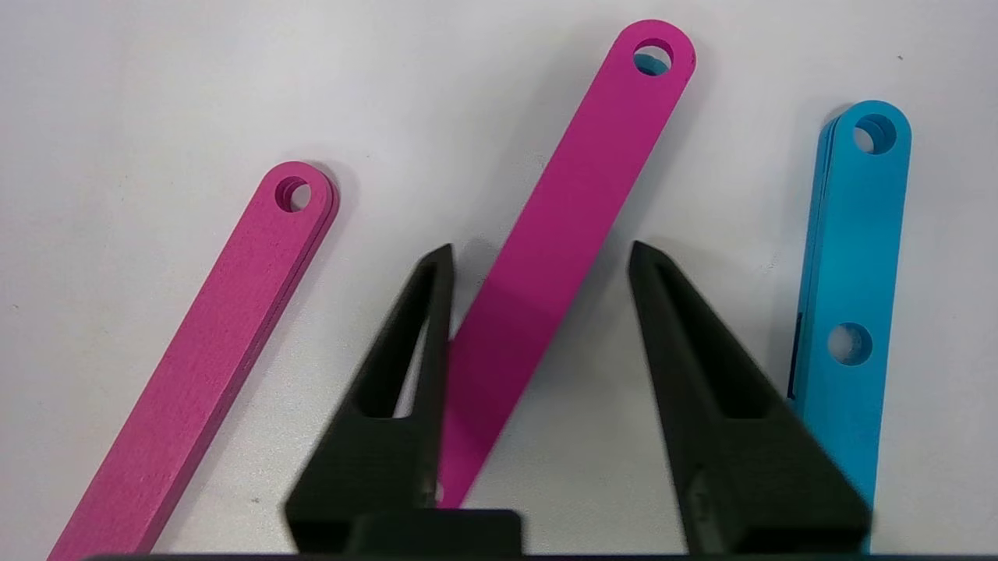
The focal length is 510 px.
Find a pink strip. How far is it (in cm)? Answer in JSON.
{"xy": [549, 252], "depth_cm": 11.4}
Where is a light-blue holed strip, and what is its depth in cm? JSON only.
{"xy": [861, 178], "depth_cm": 12.1}
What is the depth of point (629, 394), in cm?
12.5
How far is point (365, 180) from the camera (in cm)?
13.3
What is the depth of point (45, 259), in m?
0.13
